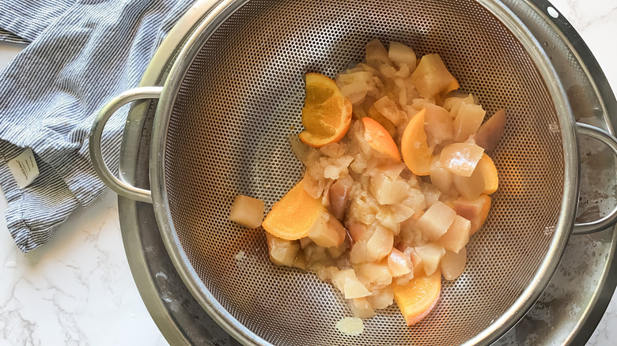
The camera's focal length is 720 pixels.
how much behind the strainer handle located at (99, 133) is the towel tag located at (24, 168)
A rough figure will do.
Roughly 9 centimeters

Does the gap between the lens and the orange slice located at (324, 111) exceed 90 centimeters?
No

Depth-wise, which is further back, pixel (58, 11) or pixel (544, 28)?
Pixel (58, 11)

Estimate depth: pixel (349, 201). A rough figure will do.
Roughly 50 centimeters

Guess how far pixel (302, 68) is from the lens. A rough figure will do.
Roughly 51 centimeters

